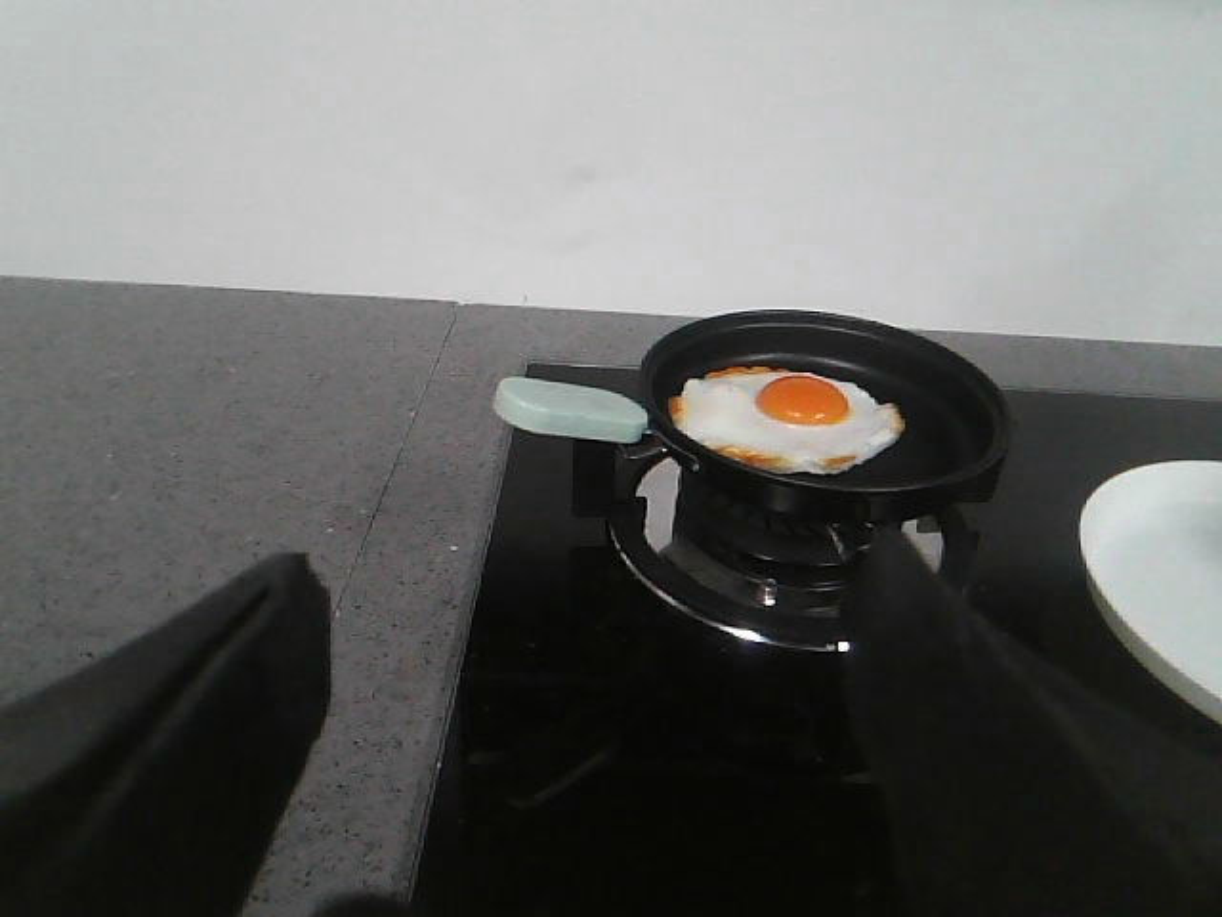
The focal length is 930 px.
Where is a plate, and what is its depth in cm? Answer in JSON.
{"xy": [1152, 520], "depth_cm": 47.3}
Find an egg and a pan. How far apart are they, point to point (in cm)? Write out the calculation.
Egg: at (783, 421), depth: about 42.9 cm
Pan: at (948, 409), depth: about 44.6 cm
Gap in the image plane: about 8.1 cm
Depth gap = 44.6 - 42.9 = 1.7 cm
Total distance = sqrt(gap in the image plane^2 + depth gap^2) = sqrt(8.1^2 + 1.7^2) = 8.3 cm
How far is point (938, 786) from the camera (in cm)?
9.3
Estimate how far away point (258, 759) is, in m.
0.092
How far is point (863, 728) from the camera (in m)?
0.111
